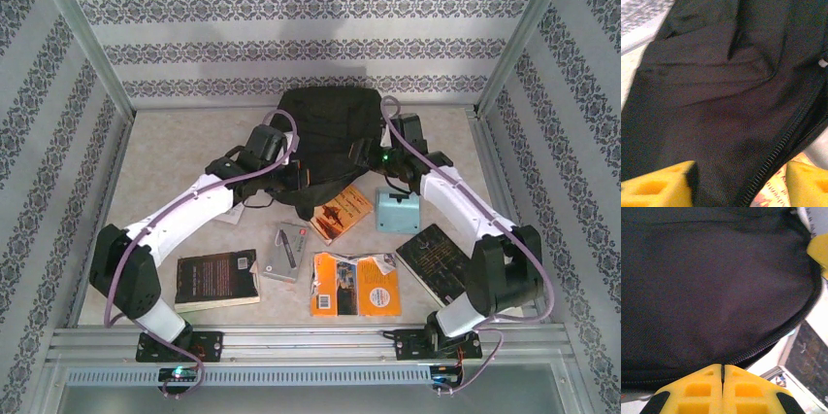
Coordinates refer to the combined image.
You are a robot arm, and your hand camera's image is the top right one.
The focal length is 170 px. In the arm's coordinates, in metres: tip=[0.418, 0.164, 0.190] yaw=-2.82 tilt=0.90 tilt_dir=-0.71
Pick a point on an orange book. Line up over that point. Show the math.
Orange book: at (783, 194)
Where the gripper would land: (809, 160)
Gap right in the image ≈ -0.034 m
Gap up in the image ≈ -0.044 m
Image right, in the arm's axes = (cos(yaw), sin(yaw)) = (cos(-2.82), sin(-2.82)) = (-0.949, -0.316)
Image up, in the arm's axes = (-sin(yaw), cos(yaw)) = (0.316, -0.949)
Move = gap right · image right + gap up · image up = -0.034 · (-0.949, -0.316) + (-0.044) · (0.316, -0.949) = (0.018, 0.052) m
Target = tip + move = (0.418, 0.164) + (0.018, 0.052) = (0.436, 0.216) m
Distance to move = √(0.018² + 0.052²) = 0.055 m
Already lined up (within 0.02 m)? 0.055 ≥ 0.02, so no
